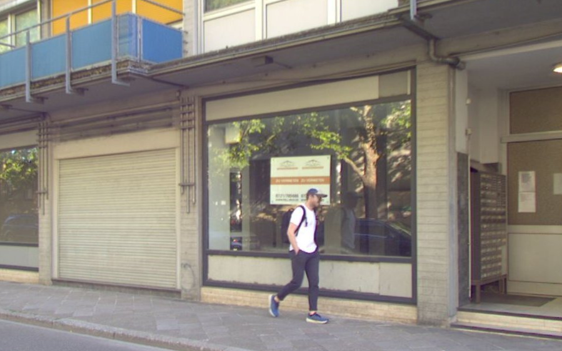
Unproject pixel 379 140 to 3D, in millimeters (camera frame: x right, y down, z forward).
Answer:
(2395, -824, 16415)

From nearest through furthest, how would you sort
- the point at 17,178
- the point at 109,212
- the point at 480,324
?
the point at 480,324
the point at 109,212
the point at 17,178

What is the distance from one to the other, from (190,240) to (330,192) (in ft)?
8.58

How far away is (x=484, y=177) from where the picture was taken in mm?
8988

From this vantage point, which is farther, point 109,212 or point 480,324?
point 109,212

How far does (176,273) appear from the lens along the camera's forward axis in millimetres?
10630

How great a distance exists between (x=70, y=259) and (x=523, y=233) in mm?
8110

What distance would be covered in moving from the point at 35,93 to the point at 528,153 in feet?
26.5

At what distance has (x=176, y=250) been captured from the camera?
34.9 ft

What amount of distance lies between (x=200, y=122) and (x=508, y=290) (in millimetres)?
5427

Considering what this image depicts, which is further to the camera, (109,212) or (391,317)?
(109,212)

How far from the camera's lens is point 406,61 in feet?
28.5

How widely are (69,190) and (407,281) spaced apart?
23.0 ft

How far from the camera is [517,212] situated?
10.2 m

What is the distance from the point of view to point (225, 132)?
10910 millimetres

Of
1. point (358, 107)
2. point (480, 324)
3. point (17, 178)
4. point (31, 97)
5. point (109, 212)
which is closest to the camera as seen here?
point (480, 324)

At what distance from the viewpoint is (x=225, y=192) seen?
10.8m

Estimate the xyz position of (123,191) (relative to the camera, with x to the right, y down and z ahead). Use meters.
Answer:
(-2.94, 0.28, 11.38)

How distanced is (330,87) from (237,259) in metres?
2.95

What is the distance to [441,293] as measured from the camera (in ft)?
26.9

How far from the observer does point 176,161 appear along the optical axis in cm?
1071

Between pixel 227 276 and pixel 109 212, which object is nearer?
pixel 227 276

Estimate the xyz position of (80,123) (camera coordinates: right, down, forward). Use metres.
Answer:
(-4.00, -1.02, 12.07)
